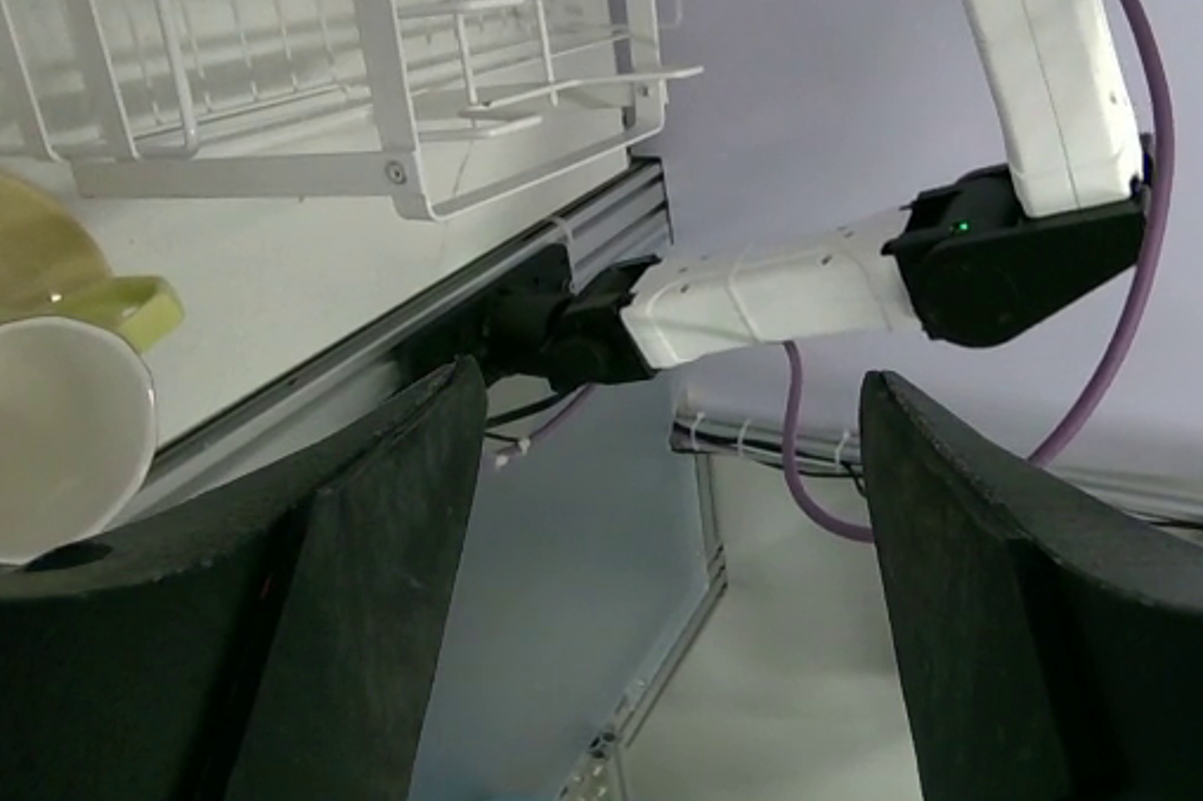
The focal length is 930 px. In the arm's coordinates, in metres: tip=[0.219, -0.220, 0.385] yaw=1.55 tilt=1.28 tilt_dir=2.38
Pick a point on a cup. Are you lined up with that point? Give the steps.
Cup: pixel (55, 409)
Spot straight below the gripper: left of the picture
Error right in the picture ~ 0.080 m
Error up in the picture ~ -0.057 m
Picture right, in the arm's axes = (cos(yaw), sin(yaw)) = (cos(1.55), sin(1.55)) = (0.021, 1.000)
Picture up, in the arm's axes = (-sin(yaw), cos(yaw)) = (-1.000, 0.021)
Move = error right * picture right + error up * picture up = 0.080 * (0.021, 1.000) + (-0.057) * (-1.000, 0.021) = (0.059, 0.079) m
New position = tip + move = (0.219, -0.220) + (0.059, 0.079) = (0.278, -0.141) m
Distance to move = sqrt(0.059**2 + 0.079**2) = 0.099 m
Lined up (within 0.02 m)? 0.099 >= 0.02, so no
